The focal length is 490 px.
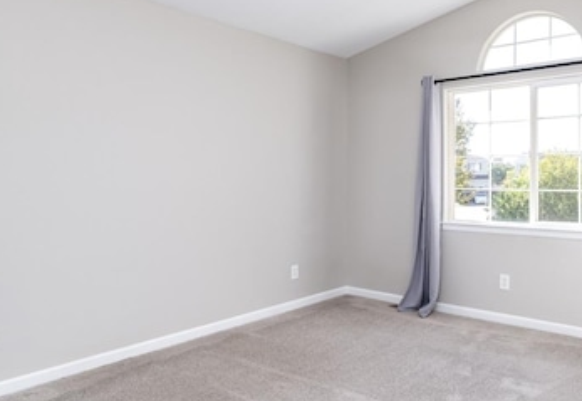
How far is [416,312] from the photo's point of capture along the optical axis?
4.25 metres

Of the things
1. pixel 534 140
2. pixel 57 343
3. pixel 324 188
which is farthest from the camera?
pixel 324 188

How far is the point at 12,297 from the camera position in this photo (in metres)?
2.94

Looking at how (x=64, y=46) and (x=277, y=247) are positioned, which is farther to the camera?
(x=277, y=247)

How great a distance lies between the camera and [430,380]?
112 inches

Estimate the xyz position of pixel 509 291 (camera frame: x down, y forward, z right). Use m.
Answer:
(0.76, 3.86, 1.82)

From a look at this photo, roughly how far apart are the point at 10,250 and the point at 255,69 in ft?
7.40

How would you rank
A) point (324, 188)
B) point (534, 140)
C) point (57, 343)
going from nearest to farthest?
point (57, 343) < point (534, 140) < point (324, 188)

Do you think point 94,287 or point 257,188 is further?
point 257,188

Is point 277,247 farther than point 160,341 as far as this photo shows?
Yes

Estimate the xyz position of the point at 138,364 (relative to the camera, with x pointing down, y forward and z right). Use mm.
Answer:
(1059, 3267, -959)

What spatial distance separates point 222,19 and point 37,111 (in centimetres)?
154

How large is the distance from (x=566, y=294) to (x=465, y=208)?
1.13m

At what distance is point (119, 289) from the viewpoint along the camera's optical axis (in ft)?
11.1

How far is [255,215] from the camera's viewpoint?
167 inches

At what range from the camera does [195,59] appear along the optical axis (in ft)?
12.4

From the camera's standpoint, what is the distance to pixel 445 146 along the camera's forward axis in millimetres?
4352

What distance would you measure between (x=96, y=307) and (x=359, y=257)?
2563 mm

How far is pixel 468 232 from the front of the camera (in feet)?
13.5

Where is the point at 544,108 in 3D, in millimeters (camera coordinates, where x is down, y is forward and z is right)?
(-746, 3745, 2051)

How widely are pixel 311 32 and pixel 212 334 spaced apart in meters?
2.65

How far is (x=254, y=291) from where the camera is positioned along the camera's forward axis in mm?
4226

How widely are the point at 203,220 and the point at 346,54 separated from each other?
230 cm
